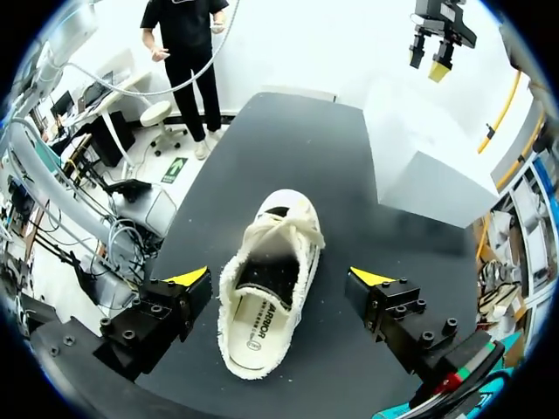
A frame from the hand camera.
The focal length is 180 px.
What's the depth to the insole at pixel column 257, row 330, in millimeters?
Approximately 183 millimeters

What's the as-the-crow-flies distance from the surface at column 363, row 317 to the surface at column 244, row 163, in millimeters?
Approximately 335 millimeters

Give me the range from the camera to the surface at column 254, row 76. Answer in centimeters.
Approximately 122.6 centimeters

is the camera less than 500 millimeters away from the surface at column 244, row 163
Yes

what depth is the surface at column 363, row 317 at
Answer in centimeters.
Approximately 7.9 centimeters

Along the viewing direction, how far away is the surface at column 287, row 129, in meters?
Approximately 0.424 meters

